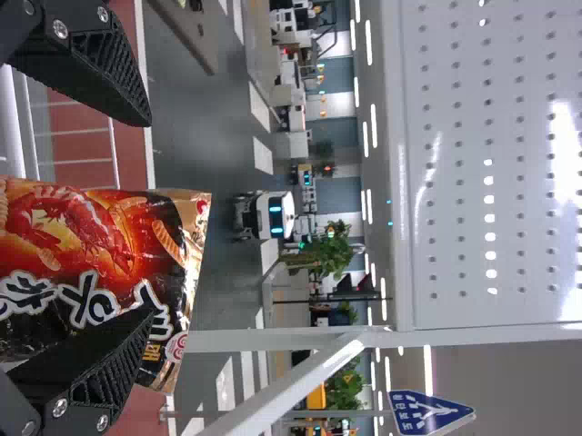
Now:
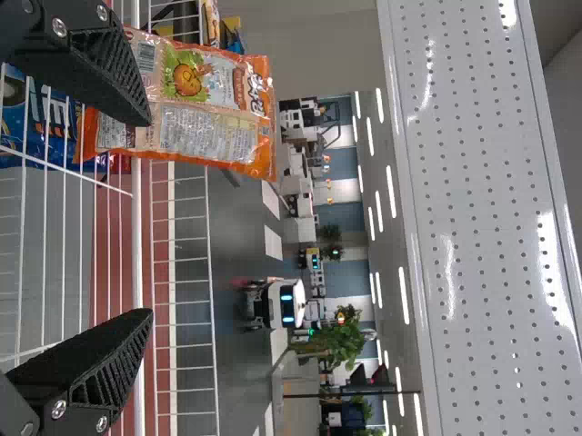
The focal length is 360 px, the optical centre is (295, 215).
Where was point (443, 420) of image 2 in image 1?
[414, 276]
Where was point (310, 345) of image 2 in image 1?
[300, 257]
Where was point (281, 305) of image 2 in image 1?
[270, 216]
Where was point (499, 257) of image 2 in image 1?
[513, 59]
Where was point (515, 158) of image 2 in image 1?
out of view
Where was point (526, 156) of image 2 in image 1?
out of view
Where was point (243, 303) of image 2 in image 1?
[231, 215]
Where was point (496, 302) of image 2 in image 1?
[500, 124]
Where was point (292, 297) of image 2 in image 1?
[281, 208]
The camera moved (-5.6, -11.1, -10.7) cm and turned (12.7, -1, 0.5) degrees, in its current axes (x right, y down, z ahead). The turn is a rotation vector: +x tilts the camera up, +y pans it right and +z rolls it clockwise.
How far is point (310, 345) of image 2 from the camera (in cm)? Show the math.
Match in image 1: (300, 257)
Lens distortion: small
With the camera's turn undone = (300, 257) rotated by (-12.7, 1, -0.5) degrees = (307, 341)
Parallax in y = 341 - 345 = -4 px, too small to triangulate
Estimated depth ≈ 661.1 cm
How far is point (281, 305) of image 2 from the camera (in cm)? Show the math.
Match in image 1: (270, 216)
Lens distortion: small
With the camera's turn undone = (270, 216) rotated by (-12.7, 1, -0.5) degrees = (276, 297)
Parallax in y = 297 - 305 = -8 px, too small to triangulate
Estimated depth ≈ 430.8 cm
